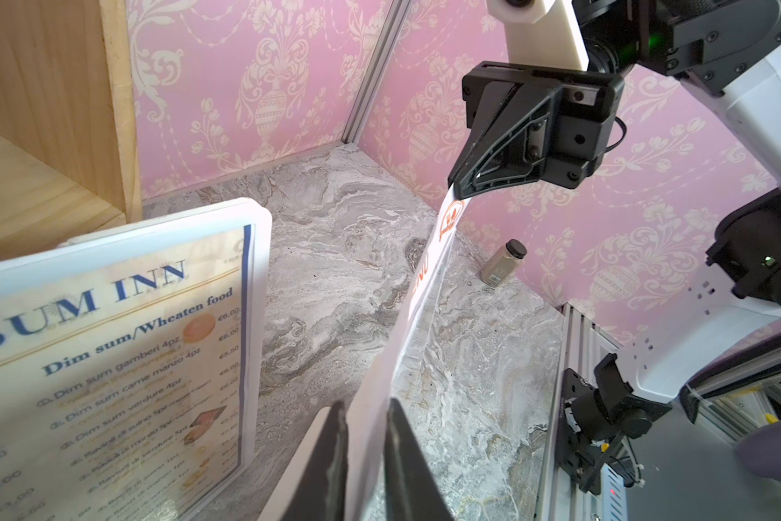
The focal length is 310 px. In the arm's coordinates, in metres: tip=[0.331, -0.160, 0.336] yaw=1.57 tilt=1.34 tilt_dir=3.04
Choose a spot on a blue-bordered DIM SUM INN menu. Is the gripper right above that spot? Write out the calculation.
Blue-bordered DIM SUM INN menu: pixel (90, 349)
Going straight down, the gripper lands: below the image
Error right in the image: about -0.105 m
Error up in the image: about 0.037 m
Image right, in the arm's axes = (cos(yaw), sin(yaw)) = (cos(1.57), sin(1.57)) = (0.001, 1.000)
Image up, in the arm's axes = (-sin(yaw), cos(yaw)) = (-1.000, 0.001)
Move = error right * image right + error up * image up = -0.105 * (0.001, 1.000) + 0.037 * (-1.000, 0.001) = (-0.037, -0.105) m
Target = tip + move = (0.331, -0.160) + (-0.037, -0.105) = (0.294, -0.265) m
Distance to move = sqrt((-0.037)^2 + (-0.105)^2) = 0.111 m
Lined up (within 0.02 m)? 0.111 >= 0.02, so no
